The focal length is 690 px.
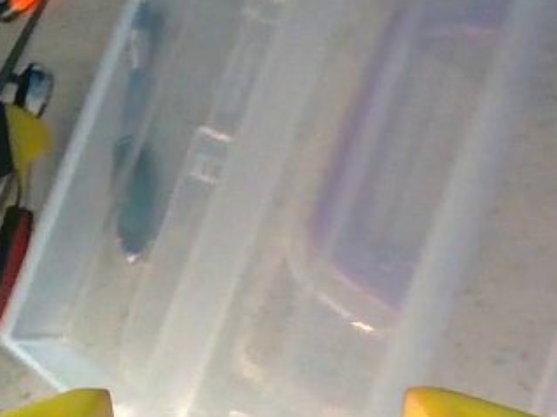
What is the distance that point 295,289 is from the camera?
0.302 m

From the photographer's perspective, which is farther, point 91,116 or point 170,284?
point 170,284

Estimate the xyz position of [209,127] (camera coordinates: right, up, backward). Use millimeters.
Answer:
(-36, 42, -352)

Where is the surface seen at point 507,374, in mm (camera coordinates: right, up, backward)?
(80, -58, -248)

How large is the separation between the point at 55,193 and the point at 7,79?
29.9cm

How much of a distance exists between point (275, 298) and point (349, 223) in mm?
48

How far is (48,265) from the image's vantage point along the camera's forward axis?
0.205m

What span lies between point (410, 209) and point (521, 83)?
65 millimetres

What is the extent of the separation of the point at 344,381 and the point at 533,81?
139mm

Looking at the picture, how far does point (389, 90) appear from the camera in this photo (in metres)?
0.297

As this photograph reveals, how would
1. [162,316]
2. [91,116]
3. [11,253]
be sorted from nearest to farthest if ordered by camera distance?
[91,116] → [162,316] → [11,253]

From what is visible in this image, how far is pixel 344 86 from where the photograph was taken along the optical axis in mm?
311

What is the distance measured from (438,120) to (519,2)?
0.183 feet

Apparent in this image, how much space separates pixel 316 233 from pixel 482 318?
0.080 m

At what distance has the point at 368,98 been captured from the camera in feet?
0.991

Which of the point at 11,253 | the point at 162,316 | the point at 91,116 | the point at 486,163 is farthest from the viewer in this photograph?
the point at 11,253

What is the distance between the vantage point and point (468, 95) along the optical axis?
0.907 feet

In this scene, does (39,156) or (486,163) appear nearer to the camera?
(486,163)

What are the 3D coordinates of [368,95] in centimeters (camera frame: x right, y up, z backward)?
(3.9, 5.0, -30.2)

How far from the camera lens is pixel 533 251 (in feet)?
0.824

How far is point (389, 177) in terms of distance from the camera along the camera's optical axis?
0.947ft

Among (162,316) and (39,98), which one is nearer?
(162,316)

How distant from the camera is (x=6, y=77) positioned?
46.8 cm
